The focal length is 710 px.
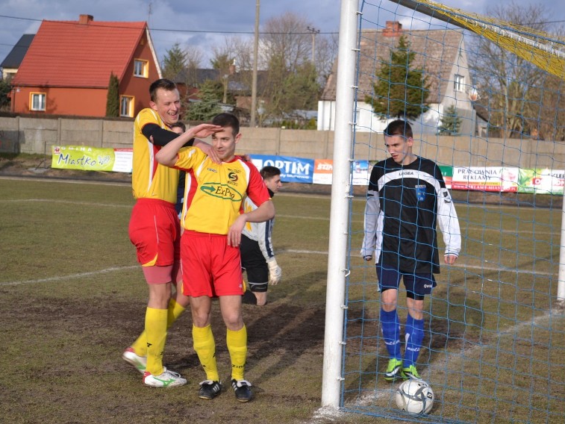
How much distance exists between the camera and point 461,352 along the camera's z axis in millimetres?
6172

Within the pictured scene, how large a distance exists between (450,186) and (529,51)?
22.5m

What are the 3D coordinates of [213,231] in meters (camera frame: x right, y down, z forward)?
(-0.44, 0.12, 4.54)

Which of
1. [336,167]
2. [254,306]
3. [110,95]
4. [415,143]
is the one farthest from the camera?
[110,95]

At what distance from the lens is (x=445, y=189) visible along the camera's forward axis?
5353 mm

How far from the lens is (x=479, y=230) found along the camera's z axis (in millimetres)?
16782

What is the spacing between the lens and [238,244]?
178 inches

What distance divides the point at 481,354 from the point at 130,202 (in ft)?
46.2

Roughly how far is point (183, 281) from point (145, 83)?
49.5 m

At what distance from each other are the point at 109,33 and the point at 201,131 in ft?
163

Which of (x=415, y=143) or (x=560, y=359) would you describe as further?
(x=415, y=143)

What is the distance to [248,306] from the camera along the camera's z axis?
305 inches

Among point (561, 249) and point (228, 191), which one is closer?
point (228, 191)

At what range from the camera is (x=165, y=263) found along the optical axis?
494cm

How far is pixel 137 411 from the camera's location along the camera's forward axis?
428 centimetres

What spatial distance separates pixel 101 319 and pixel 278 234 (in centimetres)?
739

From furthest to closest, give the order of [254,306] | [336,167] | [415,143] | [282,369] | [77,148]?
1. [77,148]
2. [415,143]
3. [254,306]
4. [282,369]
5. [336,167]

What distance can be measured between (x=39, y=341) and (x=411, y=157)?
3.30 meters

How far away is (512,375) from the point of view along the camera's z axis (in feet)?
18.1

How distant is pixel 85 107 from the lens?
48.6 meters

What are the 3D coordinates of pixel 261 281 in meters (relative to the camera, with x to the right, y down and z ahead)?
(-0.22, 0.75, 7.59)

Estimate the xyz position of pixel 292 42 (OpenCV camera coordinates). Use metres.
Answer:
(0.82, -14.40, 60.03)

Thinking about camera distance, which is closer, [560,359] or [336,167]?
[336,167]
